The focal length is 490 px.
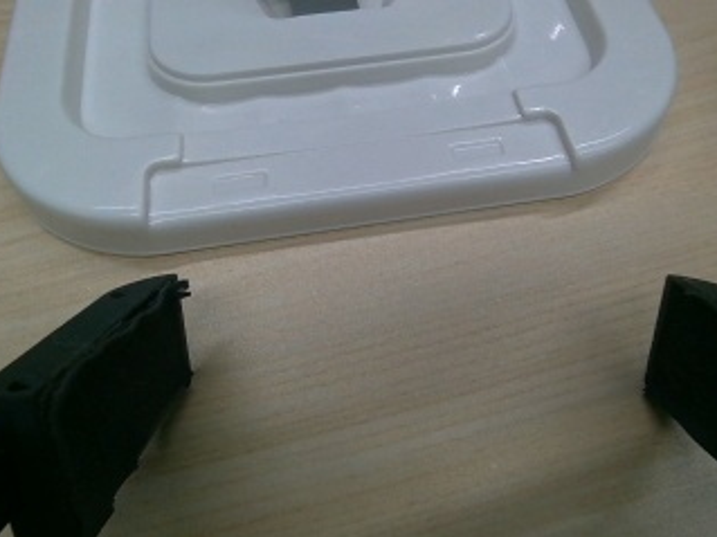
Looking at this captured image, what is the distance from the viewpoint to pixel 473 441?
0.095 m

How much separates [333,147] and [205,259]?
40 millimetres

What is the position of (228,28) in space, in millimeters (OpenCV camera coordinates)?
(-34, -64, 130)

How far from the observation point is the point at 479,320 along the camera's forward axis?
105 millimetres

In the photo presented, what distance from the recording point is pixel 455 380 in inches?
3.93

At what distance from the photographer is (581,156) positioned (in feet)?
0.358

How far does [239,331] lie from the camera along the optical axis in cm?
10.6

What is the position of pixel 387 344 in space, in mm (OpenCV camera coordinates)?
(6, 16, 104)

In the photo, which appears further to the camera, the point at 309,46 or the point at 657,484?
the point at 309,46

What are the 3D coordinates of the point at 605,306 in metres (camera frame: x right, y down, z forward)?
(0.055, 0.008, 0.106)

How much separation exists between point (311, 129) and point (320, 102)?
1.3 cm

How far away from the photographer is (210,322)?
108 millimetres

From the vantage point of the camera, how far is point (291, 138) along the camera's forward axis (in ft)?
0.381

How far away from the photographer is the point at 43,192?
0.359 feet

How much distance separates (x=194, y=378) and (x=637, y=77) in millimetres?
125

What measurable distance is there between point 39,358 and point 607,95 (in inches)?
4.91

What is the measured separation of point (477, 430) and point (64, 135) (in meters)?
0.114

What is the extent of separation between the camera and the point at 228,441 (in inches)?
3.80

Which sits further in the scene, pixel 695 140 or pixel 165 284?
pixel 695 140

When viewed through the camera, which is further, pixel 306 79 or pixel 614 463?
pixel 306 79

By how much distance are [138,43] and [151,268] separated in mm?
67
